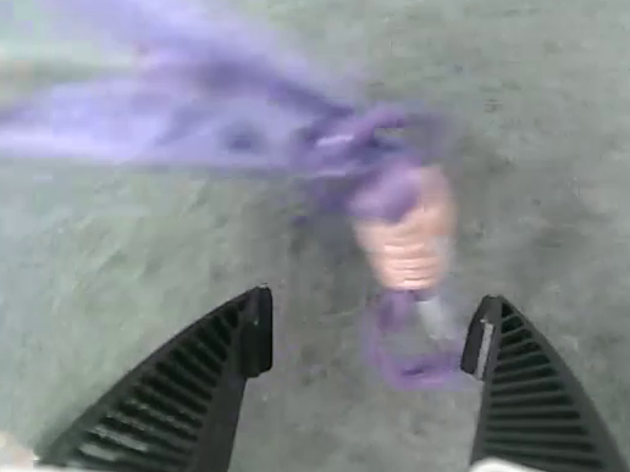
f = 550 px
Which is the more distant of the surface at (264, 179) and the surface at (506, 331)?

The surface at (264, 179) lies farther out.

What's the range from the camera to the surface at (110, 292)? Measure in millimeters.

Looks like 284 millimeters.

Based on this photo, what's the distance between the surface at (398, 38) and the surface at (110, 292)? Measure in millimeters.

Close to 204 millimeters.

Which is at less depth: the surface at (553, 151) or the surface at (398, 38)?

The surface at (553, 151) is closest.

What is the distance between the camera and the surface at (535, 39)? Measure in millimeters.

Depth: 281 millimeters.

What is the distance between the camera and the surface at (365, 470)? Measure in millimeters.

It's 232 millimeters away.

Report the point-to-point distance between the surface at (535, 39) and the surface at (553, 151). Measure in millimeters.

That's roughly 65 millimeters.

